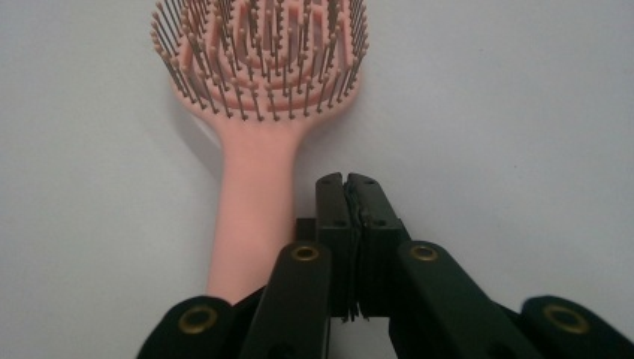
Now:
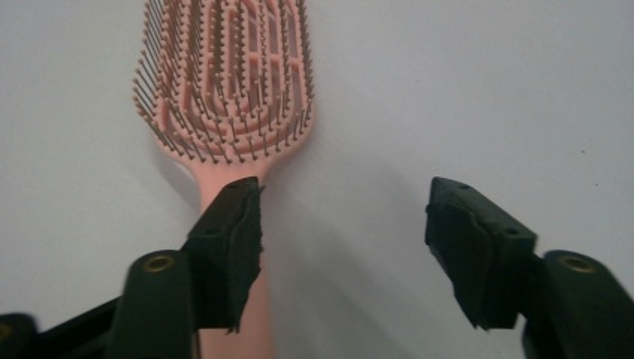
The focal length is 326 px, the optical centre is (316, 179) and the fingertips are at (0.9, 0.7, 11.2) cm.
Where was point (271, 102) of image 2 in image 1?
[313, 55]
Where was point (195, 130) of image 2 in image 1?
[221, 79]
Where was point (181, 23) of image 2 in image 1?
out of view
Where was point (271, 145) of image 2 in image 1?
[311, 105]
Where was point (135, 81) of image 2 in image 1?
[154, 15]
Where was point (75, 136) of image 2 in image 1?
[82, 79]
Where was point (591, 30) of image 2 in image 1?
out of view
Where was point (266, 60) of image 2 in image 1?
[309, 9]
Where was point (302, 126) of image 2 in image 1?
[348, 87]
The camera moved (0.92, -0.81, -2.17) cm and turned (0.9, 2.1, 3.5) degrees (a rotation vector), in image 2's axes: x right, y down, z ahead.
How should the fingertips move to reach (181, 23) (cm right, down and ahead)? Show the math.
Same point in image 1: out of view, so can't triangulate
Depth by eye ≈ 15.4 cm
Right of the camera = (x - centre x) × depth / focal length = (181 - 316) × 15.4 / 326 = -6.4 cm
Down from the camera = (y - centre y) × depth / focal length = (23 - 179) × 15.4 / 326 = -7.4 cm
Offset = (right, down, depth) - fingertips = (-6.4, -7.4, 15.4) - (0.9, 0.7, 11.2) = (-7.3, -8.1, 4.2) cm
If I closed now, would that point be between the fingertips? no
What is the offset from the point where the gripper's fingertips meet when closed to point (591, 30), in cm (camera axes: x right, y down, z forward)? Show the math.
Same point in image 1: out of view, so can't triangulate
Depth by eye ≈ 19.6 cm
Right of the camera ≈ 16.7 cm
Down from the camera ≈ -9.0 cm
Offset = (right, down, depth) - fingertips = (16.7, -9.0, 19.6) - (0.9, 0.7, 11.2) = (15.8, -9.7, 8.4) cm
If I closed now, would that point be between the fingertips? no
